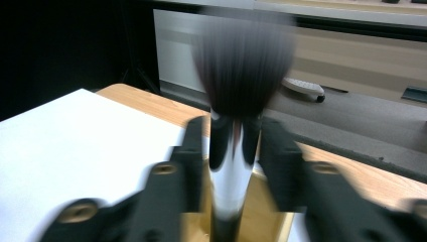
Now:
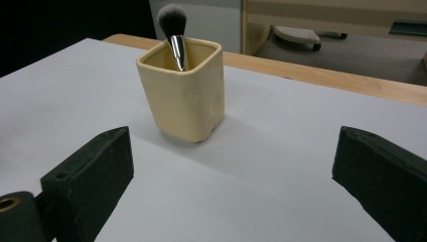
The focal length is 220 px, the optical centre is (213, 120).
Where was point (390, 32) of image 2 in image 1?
[402, 97]
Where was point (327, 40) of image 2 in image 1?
[331, 93]
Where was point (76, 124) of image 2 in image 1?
out of view
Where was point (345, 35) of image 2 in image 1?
[349, 90]
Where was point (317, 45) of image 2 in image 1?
[321, 97]
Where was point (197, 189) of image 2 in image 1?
out of view
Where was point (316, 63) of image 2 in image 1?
[321, 115]
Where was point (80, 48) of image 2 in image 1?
[70, 103]
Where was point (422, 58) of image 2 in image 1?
[426, 121]
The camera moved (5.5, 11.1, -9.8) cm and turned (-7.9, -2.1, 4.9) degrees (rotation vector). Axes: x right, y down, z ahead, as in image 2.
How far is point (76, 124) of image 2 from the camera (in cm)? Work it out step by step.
In image 1: out of view, so can't triangulate
Depth by eye ≈ 33.9 cm
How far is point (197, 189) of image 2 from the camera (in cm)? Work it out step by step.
In image 1: out of view, so can't triangulate
Depth by eye ≈ 24.3 cm
